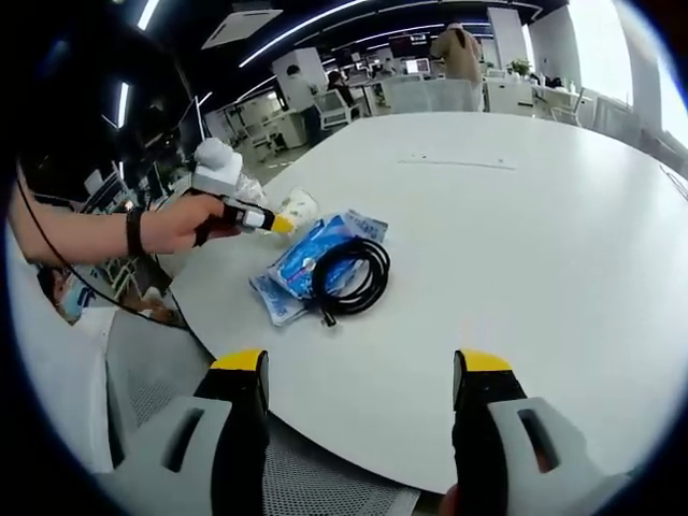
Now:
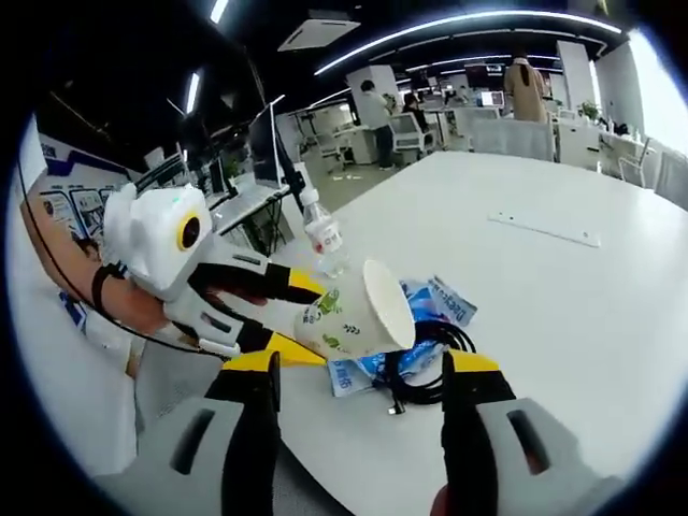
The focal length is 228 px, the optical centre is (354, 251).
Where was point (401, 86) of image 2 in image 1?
[327, 66]
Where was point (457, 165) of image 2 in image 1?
[377, 125]
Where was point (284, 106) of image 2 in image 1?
[212, 104]
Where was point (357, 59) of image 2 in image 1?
[281, 45]
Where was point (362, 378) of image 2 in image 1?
[295, 304]
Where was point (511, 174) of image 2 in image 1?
[428, 125]
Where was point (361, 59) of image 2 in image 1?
[286, 45]
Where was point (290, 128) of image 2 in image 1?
[220, 125]
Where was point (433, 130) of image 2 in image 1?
[360, 103]
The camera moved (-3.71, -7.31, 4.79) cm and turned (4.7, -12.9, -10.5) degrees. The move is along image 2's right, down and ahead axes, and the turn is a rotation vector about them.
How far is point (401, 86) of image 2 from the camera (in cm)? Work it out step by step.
Match in image 1: (327, 66)
Lens distortion: too large to triangulate
Depth by eye ≈ 440.9 cm
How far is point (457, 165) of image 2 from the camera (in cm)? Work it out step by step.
Match in image 1: (377, 125)
Lens distortion: too large to triangulate
Depth by eye ≈ 82.1 cm
